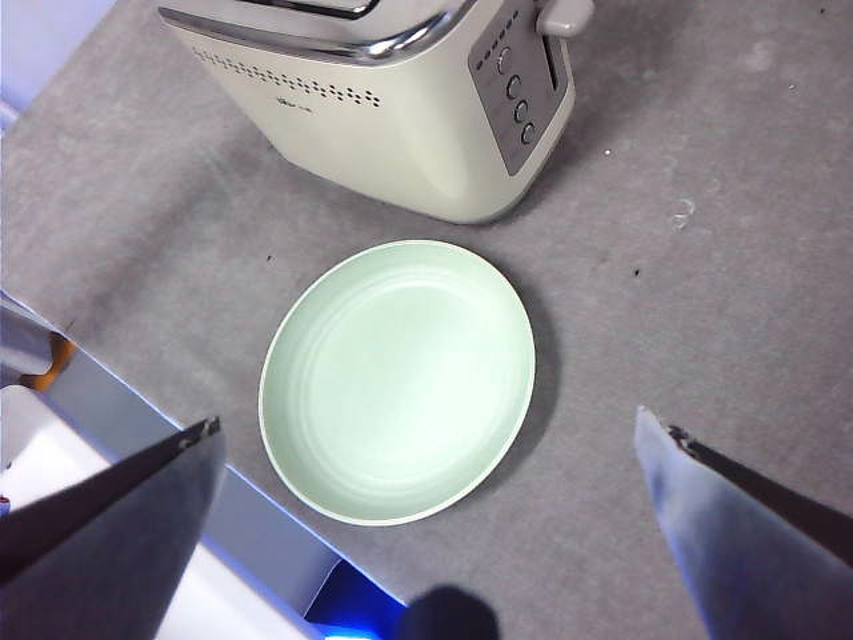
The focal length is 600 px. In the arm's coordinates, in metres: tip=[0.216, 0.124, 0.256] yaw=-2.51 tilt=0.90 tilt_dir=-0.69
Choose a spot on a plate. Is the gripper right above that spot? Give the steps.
Plate: at (401, 363)
Spot straight below the gripper: (563, 562)
Offset right in the picture ~ -0.099 m
Offset up in the picture ~ 0.132 m
Picture right, in the arm's axes = (cos(yaw), sin(yaw)) = (cos(-2.51), sin(-2.51)) = (-0.807, -0.590)
Picture up, in the arm's axes = (-sin(yaw), cos(yaw)) = (0.590, -0.807)
Move = offset right * picture right + offset up * picture up = -0.099 * (-0.807, -0.590) + 0.132 * (0.590, -0.807) = (0.158, -0.048) m
Target = tip + move = (0.216, 0.124) + (0.158, -0.048) = (0.374, 0.076) m
Distance to move = sqrt(0.158**2 + (-0.048)**2) = 0.165 m
Lined up (within 0.02 m)? 0.165 >= 0.02, so no
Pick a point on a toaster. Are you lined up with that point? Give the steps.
Toaster: at (431, 106)
Spot straight below the gripper: (563, 562)
Offset right in the picture ~ -0.033 m
Offset up in the picture ~ 0.215 m
Picture right, in the arm's axes = (cos(yaw), sin(yaw)) = (cos(-2.51), sin(-2.51)) = (-0.807, -0.590)
Picture up, in the arm's axes = (-sin(yaw), cos(yaw)) = (0.590, -0.807)
Move = offset right * picture right + offset up * picture up = -0.033 * (-0.807, -0.590) + 0.215 * (0.590, -0.807) = (0.153, -0.154) m
Target = tip + move = (0.216, 0.124) + (0.153, -0.154) = (0.369, -0.030) m
Distance to move = sqrt(0.153**2 + (-0.154)**2) = 0.217 m
Lined up (within 0.02 m)? 0.217 >= 0.02, so no
